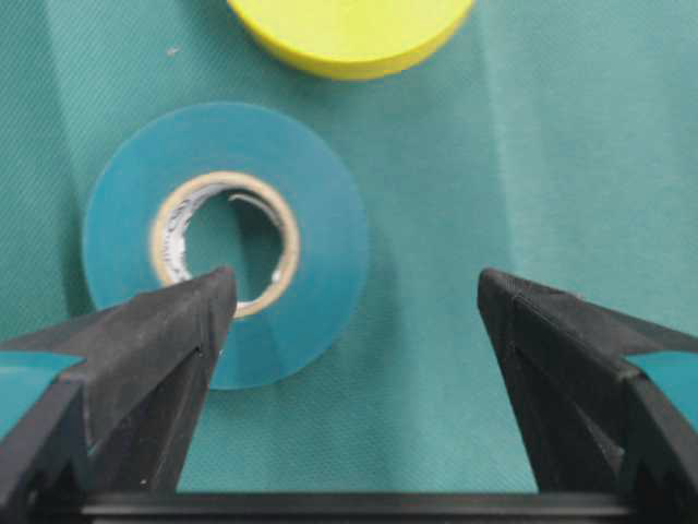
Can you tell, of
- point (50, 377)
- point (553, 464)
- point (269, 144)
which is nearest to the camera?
point (50, 377)

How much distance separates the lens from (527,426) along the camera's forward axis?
13.3 centimetres

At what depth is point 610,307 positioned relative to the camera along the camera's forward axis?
7.46 inches

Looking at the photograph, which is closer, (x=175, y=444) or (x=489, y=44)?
(x=175, y=444)

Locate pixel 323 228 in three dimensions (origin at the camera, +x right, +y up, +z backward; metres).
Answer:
(-0.004, 0.007, -0.174)

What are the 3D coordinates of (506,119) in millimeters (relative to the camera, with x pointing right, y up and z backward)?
(46, 38, -191)

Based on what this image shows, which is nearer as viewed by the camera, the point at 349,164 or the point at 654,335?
the point at 654,335

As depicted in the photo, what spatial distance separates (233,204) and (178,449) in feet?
0.255

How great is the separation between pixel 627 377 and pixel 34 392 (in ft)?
0.260

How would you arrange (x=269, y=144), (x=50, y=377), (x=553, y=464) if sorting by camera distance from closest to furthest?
(x=50, y=377) < (x=553, y=464) < (x=269, y=144)

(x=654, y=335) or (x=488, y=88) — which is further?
(x=488, y=88)

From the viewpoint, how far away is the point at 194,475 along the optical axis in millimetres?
191

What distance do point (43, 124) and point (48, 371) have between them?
0.390ft

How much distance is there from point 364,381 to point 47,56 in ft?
0.416

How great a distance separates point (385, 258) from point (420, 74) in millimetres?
52

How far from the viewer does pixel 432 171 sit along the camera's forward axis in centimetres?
19.1

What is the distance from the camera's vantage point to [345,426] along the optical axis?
19.1 centimetres

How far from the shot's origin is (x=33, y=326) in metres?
0.192

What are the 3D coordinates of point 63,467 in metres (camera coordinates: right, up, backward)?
(-0.036, -0.027, -0.090)

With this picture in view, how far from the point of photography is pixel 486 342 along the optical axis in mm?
190

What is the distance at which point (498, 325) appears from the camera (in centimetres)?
15.0

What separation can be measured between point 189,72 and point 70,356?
0.370 ft

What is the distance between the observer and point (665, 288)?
0.620 ft
